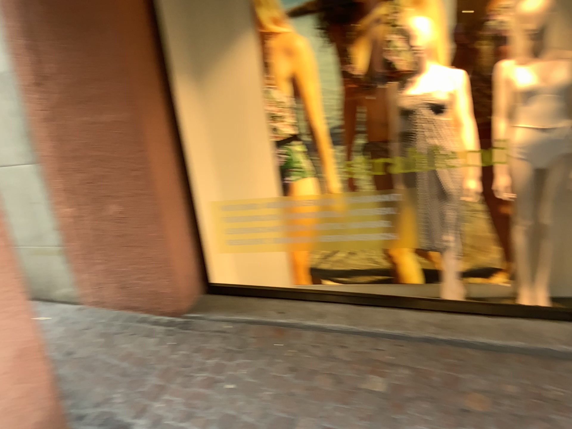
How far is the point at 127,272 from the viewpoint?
2678 millimetres

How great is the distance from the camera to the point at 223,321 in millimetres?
2635

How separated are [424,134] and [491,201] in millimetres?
587

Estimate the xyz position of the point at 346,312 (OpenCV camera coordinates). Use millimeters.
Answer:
(355, 533, 2576)

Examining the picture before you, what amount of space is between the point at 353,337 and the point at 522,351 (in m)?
0.79

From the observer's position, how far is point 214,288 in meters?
3.00

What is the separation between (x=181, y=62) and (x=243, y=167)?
0.82 metres

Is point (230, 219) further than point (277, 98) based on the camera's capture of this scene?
No

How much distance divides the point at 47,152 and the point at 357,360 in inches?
75.9

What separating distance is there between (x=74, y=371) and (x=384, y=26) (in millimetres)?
2545

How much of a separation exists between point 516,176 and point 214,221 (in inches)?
68.3

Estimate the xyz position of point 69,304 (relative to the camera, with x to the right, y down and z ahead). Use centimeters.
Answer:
(-129, 54, 289)

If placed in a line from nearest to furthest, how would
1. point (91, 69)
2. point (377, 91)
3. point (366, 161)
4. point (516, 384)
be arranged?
1. point (516, 384)
2. point (91, 69)
3. point (377, 91)
4. point (366, 161)

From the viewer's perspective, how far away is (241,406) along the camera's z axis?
2002mm

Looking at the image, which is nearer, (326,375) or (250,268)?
(326,375)

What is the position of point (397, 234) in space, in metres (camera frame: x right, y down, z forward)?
(0.68, 0.12, 2.77)

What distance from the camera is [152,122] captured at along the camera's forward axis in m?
2.58

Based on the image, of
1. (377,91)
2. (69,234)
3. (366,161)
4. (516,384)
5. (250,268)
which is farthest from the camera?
(250,268)

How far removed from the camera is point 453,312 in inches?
96.7

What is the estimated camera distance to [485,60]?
2725 mm

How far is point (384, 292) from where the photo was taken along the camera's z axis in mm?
2963

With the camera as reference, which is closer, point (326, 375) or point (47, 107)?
point (326, 375)

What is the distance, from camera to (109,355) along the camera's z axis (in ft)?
7.93
